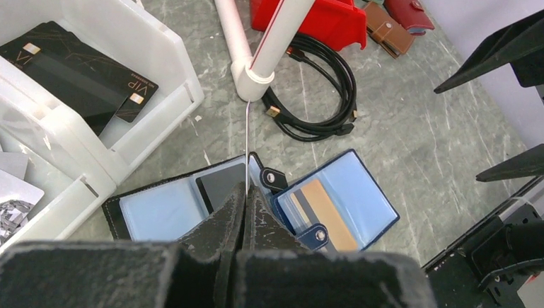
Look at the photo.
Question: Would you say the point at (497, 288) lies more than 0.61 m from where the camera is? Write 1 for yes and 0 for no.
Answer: 0

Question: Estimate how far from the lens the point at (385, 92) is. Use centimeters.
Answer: 48.1 cm.

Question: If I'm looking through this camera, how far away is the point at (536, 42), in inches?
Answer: 9.3 in.

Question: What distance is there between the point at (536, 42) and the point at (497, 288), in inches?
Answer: 12.2 in.

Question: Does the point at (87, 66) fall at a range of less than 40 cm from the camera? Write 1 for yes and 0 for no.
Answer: 1

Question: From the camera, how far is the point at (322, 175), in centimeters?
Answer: 34.9 cm.

